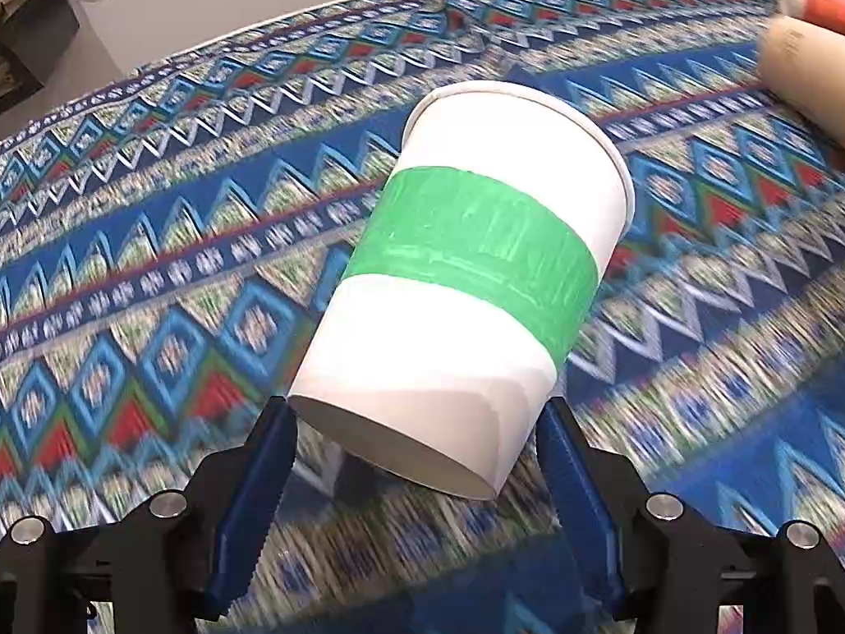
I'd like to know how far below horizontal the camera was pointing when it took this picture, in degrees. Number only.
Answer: 56
